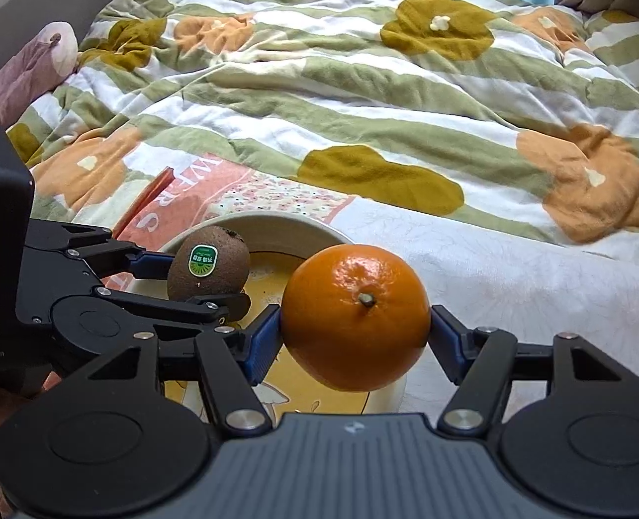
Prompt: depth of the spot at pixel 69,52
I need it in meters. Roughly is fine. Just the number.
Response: 0.71

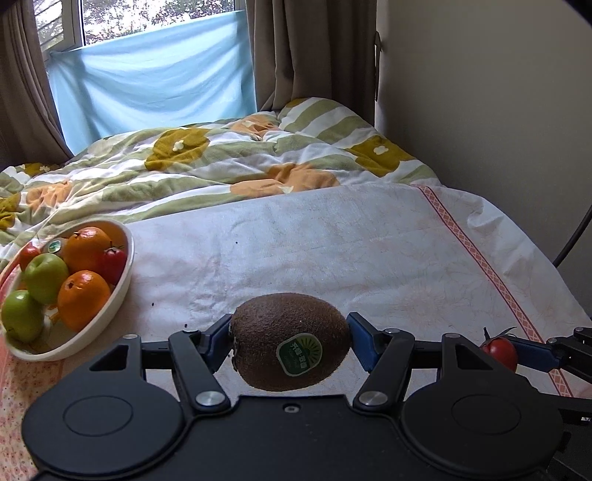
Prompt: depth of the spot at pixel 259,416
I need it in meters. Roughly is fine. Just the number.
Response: 0.06

